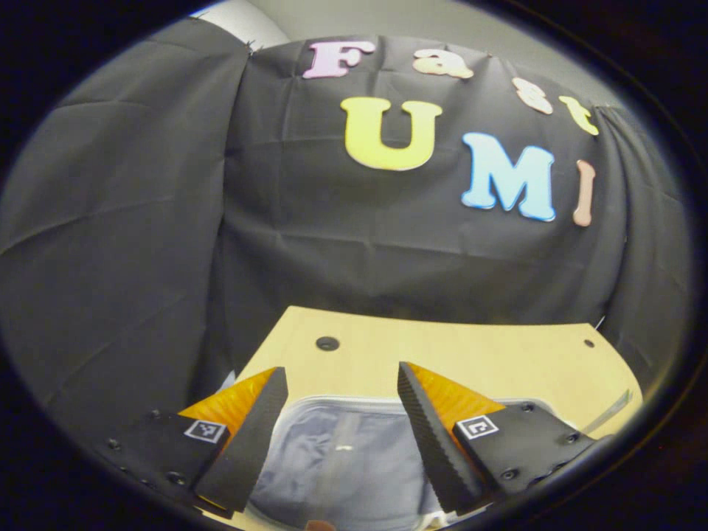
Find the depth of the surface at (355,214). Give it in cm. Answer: 83.8 cm.
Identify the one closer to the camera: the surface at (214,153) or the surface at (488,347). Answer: The surface at (488,347).
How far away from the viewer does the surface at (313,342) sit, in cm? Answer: 56.1 cm.
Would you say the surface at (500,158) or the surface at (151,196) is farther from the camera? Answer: The surface at (500,158).
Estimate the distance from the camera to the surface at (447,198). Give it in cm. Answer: 77.4 cm.
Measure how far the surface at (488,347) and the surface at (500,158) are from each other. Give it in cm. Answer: 76.3 cm.
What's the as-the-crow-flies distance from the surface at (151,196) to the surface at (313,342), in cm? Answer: 72.9 cm.
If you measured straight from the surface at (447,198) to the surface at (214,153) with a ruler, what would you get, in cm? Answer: 95.6 cm.
